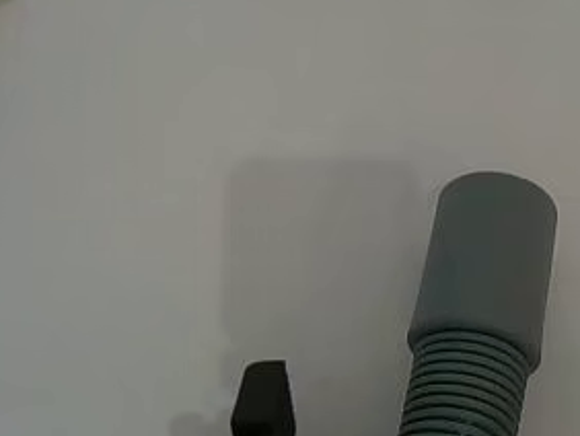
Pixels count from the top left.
For this image, is the camera closer to the point at (564, 385) or not, when compared with the point at (406, 231)? Answer: Yep
Need depth of the point at (426, 101) from the camera. Answer: 0.232 metres
What is the depth value of the point at (140, 118)? Answer: 0.241 metres
Camera-to-point at (83, 350) range? Answer: 0.205 metres
The point at (140, 118) to the point at (138, 336), how far? Answer: 0.067 metres
Estimate the camera's range to the point at (192, 116). Answer: 0.239 metres
